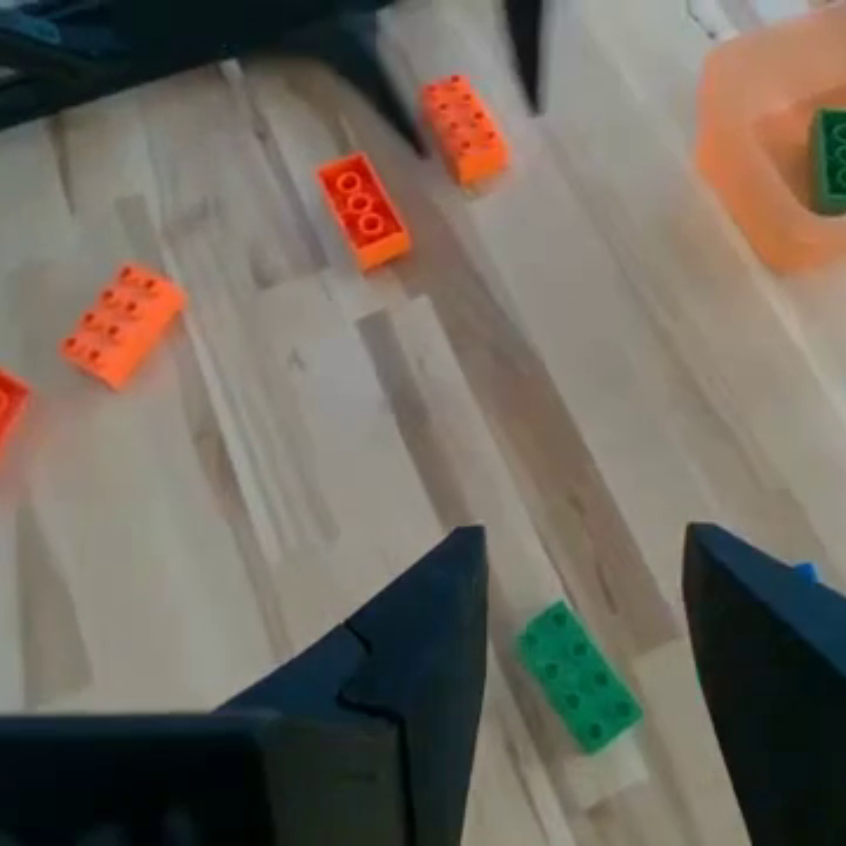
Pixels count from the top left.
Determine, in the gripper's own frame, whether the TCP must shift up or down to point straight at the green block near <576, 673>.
down
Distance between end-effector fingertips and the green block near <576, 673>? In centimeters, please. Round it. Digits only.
26
